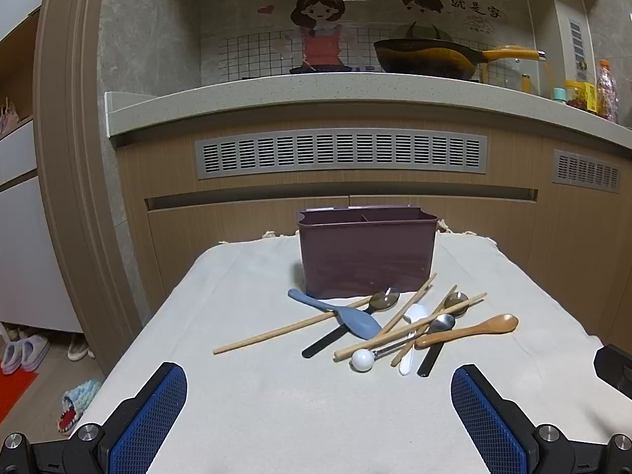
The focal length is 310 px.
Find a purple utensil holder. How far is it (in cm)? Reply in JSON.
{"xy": [366, 249], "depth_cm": 39.8}
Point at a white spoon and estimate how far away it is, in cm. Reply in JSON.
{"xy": [416, 314], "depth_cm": 36.6}
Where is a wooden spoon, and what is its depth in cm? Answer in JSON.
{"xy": [470, 330], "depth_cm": 32.8}
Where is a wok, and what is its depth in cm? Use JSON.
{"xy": [429, 58], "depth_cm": 62.0}
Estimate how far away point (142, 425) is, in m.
0.074
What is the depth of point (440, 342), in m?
0.321
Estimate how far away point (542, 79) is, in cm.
84.9
